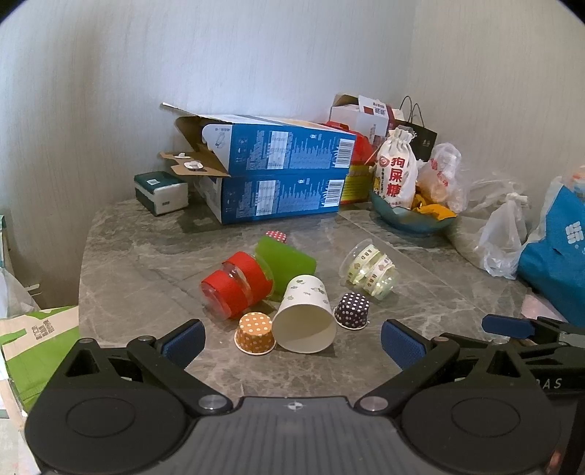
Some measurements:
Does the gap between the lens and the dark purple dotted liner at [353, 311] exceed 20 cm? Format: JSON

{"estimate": true}

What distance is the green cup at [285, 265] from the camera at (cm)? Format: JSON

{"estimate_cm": 35.4}

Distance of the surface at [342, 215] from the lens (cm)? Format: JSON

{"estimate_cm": 66.8}

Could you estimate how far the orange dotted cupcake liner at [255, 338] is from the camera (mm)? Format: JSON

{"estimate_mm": 282}

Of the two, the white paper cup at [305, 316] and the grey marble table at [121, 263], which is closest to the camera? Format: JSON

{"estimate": "white paper cup"}

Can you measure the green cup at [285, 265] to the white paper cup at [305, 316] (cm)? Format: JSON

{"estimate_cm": 9.4}

